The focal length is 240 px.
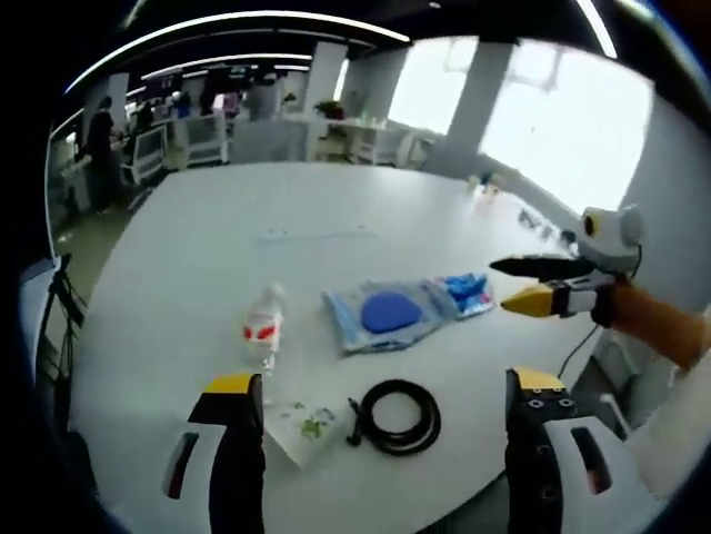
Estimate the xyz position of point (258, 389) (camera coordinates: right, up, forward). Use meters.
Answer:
(-0.055, -0.053, 0.089)

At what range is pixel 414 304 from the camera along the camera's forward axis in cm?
42.1

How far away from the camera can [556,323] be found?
0.504 metres

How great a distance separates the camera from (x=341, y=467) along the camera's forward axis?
0.667ft

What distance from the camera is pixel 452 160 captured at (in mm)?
2765

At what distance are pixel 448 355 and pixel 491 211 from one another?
922 mm

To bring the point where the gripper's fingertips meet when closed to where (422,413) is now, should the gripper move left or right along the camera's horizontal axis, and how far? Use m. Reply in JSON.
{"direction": "right", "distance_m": 0.063}

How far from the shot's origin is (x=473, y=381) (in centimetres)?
33.6

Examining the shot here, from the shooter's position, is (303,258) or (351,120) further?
(351,120)

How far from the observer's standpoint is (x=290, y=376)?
10.96 inches

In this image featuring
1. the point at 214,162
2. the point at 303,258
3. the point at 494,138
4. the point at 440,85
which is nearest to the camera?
the point at 303,258

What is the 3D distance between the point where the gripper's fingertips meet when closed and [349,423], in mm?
188

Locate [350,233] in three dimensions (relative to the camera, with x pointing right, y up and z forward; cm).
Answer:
(-6.6, 10.1, 57.1)

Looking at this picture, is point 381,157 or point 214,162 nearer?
point 214,162

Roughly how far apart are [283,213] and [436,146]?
3.104 metres

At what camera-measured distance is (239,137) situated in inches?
38.41

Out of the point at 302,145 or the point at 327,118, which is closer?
the point at 302,145

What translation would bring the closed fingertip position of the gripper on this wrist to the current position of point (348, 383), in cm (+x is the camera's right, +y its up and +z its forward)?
(-3.7, -9.6, 16.9)

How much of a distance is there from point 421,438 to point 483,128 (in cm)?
303.6

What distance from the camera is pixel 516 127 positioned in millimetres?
1884

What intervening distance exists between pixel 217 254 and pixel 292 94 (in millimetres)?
5706

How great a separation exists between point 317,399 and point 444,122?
3532mm

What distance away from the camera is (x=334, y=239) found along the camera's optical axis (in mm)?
533

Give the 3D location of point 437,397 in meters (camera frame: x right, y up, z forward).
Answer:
(0.086, -0.179, 0.302)

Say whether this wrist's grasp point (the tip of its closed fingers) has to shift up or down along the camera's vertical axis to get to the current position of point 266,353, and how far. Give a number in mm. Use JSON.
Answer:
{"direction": "down", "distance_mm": 44}

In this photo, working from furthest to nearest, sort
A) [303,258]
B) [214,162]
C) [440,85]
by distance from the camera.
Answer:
[440,85] > [214,162] > [303,258]

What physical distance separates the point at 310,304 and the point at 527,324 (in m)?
0.480
